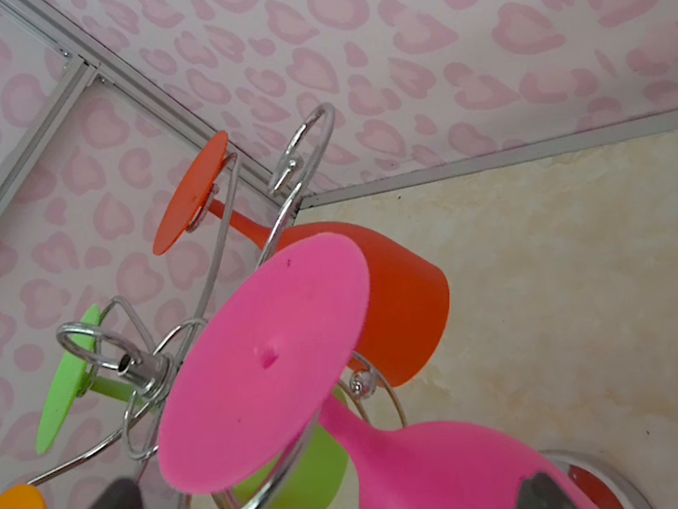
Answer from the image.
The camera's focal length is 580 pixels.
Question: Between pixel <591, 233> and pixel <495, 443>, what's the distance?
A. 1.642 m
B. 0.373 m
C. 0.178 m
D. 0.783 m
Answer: B.

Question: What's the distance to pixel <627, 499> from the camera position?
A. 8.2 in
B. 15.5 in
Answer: B.

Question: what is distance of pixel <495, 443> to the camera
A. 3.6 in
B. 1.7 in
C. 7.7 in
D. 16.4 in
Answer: C.

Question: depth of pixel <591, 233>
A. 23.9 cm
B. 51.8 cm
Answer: B.

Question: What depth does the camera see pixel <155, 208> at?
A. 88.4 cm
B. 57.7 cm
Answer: A.

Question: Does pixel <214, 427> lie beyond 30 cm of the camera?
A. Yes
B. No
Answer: B.

